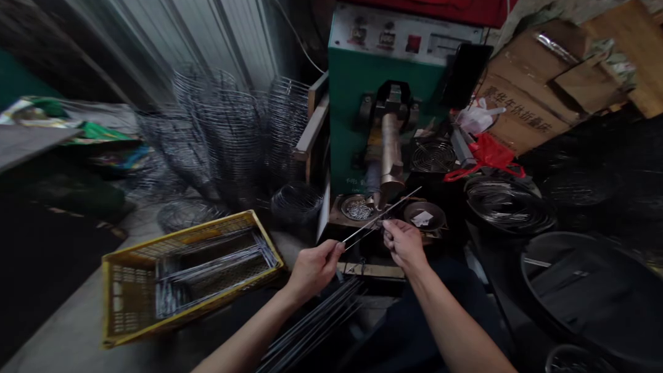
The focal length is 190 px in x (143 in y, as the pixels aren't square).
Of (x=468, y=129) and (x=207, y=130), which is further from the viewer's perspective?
(x=207, y=130)

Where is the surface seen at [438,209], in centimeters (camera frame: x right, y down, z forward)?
(49.9, 14.3, 82.1)

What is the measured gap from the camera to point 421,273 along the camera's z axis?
314 millimetres

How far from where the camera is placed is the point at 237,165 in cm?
102.5

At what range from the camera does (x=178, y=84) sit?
85.8 centimetres

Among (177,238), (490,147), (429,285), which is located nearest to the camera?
(429,285)

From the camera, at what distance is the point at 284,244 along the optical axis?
1.101 metres

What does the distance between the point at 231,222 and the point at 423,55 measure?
107.5 centimetres

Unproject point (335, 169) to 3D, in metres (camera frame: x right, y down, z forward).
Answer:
(0.026, -0.098, 0.867)

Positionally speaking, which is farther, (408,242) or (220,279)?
(220,279)

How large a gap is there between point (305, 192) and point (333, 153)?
1.100ft

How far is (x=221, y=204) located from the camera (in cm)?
119.8

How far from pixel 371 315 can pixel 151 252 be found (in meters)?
0.995

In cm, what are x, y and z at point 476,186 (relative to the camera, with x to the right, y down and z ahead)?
(64.0, 0.1, 74.0)

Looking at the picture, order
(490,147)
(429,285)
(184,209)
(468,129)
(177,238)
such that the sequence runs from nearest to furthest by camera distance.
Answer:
(429,285) → (468,129) → (490,147) → (177,238) → (184,209)

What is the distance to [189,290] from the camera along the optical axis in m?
0.979

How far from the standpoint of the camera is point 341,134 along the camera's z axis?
2.146 ft

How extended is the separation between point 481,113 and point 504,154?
0.393 m

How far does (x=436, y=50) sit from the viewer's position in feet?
1.282

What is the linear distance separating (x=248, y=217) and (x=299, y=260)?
0.772 metres

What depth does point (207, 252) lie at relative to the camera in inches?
43.62

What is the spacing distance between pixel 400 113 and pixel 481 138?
0.610 meters
